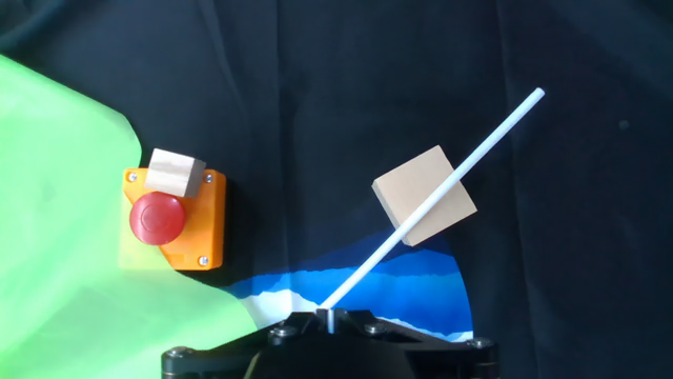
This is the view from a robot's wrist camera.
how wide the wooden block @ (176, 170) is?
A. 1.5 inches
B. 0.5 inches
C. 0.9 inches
A.
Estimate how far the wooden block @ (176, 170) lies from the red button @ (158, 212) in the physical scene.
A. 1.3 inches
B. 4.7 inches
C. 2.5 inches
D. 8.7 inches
A.
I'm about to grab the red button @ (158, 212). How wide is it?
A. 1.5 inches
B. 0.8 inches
A.
